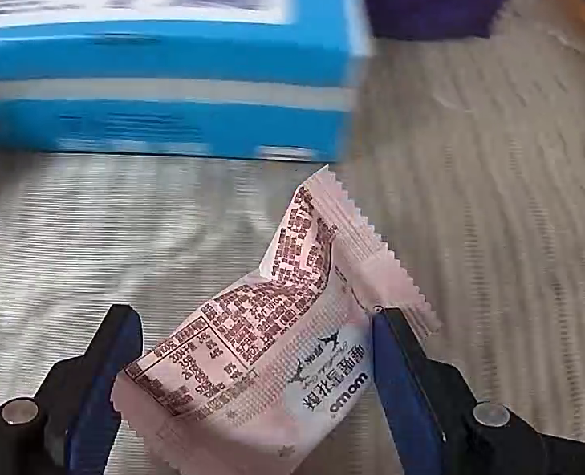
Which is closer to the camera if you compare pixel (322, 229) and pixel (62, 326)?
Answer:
Should be pixel (322, 229).
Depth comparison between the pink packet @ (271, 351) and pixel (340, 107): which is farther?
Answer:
Pixel (340, 107) is the more distant one.
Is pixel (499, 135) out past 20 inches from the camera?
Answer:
No
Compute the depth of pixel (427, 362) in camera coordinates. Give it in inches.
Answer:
I'd estimate 4 inches.
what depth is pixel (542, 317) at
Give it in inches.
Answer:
It's about 6 inches away.
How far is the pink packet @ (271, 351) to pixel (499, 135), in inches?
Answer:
Around 6 inches.
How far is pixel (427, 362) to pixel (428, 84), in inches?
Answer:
6 inches or so.
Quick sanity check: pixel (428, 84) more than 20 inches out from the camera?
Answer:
No
